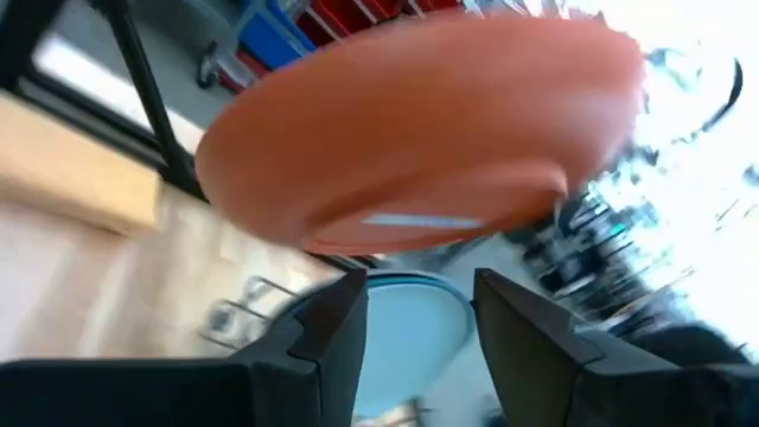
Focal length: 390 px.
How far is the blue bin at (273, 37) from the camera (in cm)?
245.5
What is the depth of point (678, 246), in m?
3.60
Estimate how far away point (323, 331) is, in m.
0.07
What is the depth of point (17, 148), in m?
0.40
